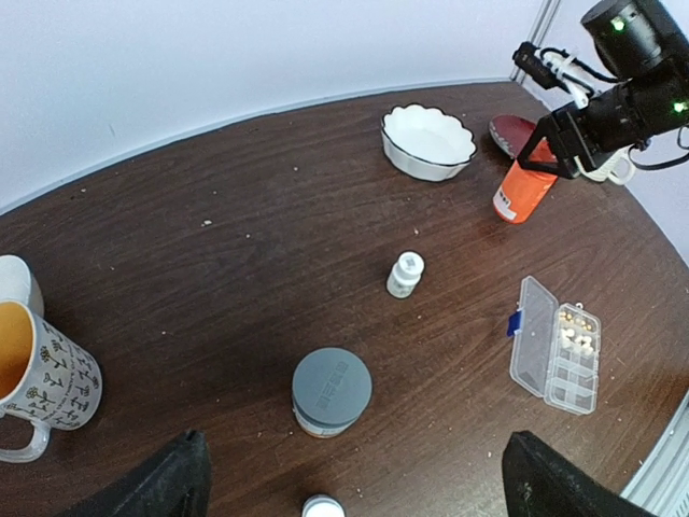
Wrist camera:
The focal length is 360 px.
> Is it false that the patterned mug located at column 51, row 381 sits left of the photo's centre?
no
> To set a cup at the far right of the pair in the image, next to which object should it go, the patterned mug or the bottle located at column 405, row 275?
the bottle
> If the items were numbered upward starting from the bottom of the picture, which of the patterned mug or the bottle located at column 405, row 275 gets the smaller number?
the patterned mug
> Would a student be correct in claiming the camera is closer to the bottle located at column 405, row 275 than to the patterned mug?
no
> If you pan a magnifier downward starting at the photo's top edge, which of the bottle located at column 405, row 275 or the patterned mug does it pass over first?
the bottle
> Raising the minimum range of a depth filter until one of the bottle located at column 405, row 275 or the patterned mug is dropped, which goes first?
the patterned mug
